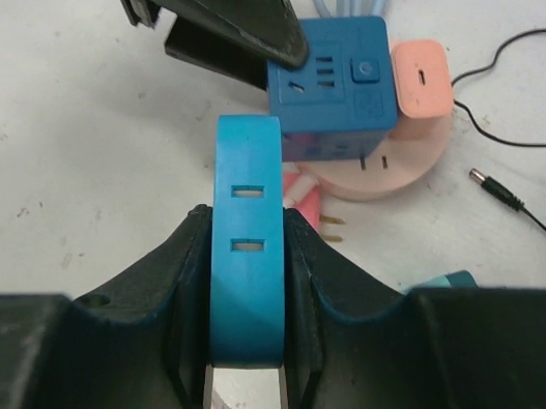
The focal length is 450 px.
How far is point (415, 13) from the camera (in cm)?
36.3
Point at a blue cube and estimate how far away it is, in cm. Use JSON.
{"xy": [333, 97], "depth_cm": 21.1}
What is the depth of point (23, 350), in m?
0.033
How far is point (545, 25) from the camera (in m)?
0.333
